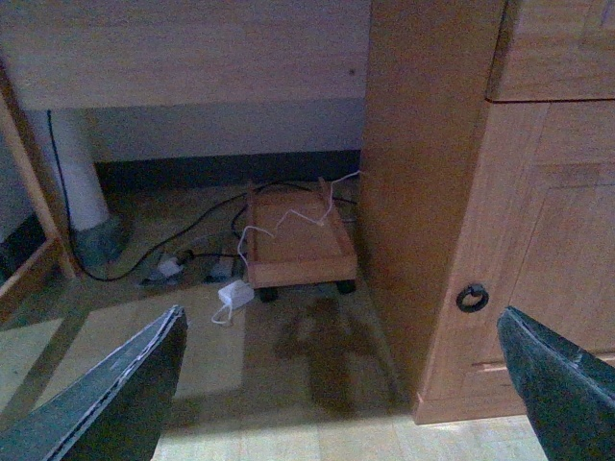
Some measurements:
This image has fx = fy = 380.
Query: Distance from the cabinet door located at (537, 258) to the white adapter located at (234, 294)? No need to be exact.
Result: Approximately 64 cm
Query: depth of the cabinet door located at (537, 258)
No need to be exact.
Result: Approximately 46 cm
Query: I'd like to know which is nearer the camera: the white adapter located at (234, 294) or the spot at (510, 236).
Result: The spot at (510, 236)
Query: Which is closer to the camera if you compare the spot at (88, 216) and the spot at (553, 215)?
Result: The spot at (553, 215)
